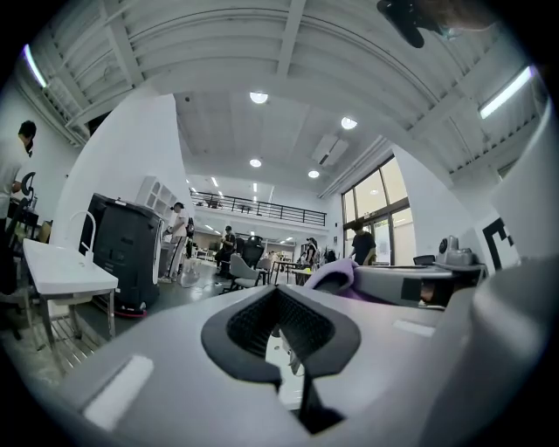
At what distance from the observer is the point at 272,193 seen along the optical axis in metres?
7.316

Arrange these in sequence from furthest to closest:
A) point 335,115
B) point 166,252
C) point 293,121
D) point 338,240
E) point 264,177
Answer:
point 264,177, point 338,240, point 293,121, point 335,115, point 166,252

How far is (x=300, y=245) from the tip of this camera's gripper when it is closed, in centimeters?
764.8

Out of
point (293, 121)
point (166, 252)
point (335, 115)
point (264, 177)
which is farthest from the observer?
point (264, 177)

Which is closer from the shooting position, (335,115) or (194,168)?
(335,115)

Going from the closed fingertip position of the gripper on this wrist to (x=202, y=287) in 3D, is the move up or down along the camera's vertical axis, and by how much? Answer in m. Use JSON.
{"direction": "down", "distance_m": 1.241}

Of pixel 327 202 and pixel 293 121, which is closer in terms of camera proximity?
pixel 293 121

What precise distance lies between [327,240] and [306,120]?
5648 mm

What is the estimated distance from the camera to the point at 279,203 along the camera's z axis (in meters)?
7.281

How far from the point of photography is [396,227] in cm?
328.3

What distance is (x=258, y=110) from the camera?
13.275 feet

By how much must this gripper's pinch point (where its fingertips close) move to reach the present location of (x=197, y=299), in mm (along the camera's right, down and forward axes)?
(-1143, 1107, 1510)

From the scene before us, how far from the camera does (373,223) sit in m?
4.269

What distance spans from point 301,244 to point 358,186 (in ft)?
14.188

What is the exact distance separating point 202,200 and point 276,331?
752.4cm

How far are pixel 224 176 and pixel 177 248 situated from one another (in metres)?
5.404

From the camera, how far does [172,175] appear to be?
2.633m

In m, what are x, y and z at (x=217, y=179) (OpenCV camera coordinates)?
(-3.419, -2.461, 7.282)

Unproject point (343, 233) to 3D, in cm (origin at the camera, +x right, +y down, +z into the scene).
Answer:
(328.9, 61.1, 585.4)

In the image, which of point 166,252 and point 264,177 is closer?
point 166,252

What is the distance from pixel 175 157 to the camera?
2579 mm

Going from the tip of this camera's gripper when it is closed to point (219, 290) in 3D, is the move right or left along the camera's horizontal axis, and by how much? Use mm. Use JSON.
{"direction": "left", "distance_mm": 1088}

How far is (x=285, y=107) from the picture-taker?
386.2 cm

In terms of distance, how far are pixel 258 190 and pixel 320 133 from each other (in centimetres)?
473.0

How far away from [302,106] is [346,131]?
1951 millimetres

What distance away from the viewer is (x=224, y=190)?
26.742 feet

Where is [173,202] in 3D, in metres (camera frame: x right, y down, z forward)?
(-2.423, -0.447, 2.691)
